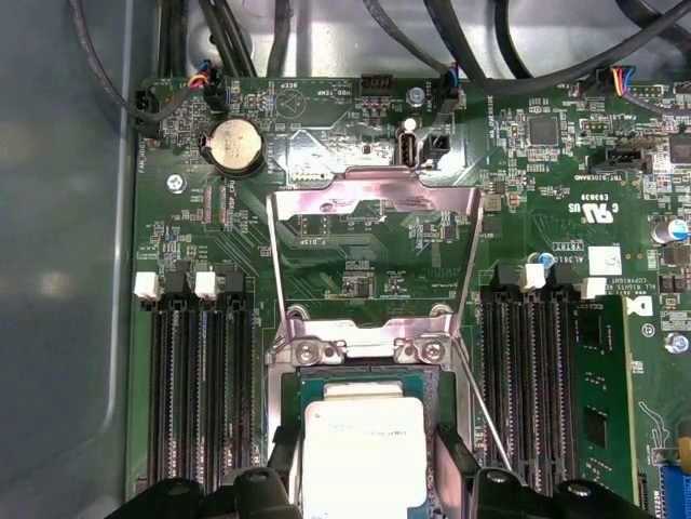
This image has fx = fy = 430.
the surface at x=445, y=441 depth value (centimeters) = 14
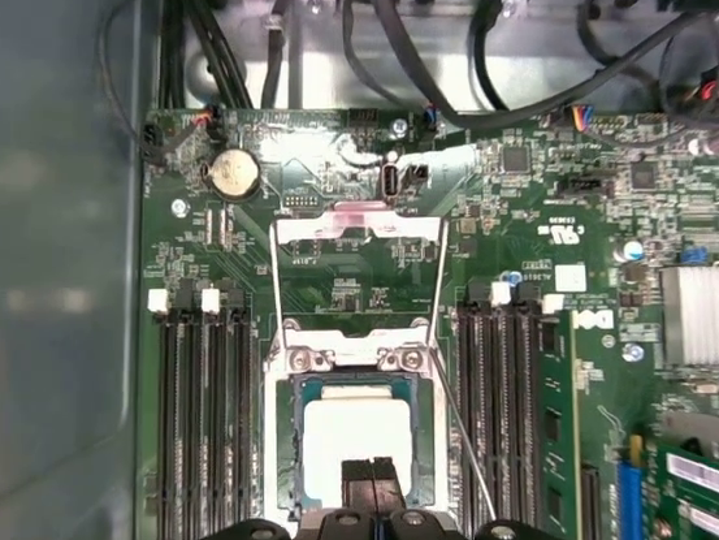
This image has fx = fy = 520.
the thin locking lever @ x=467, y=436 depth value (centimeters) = 22
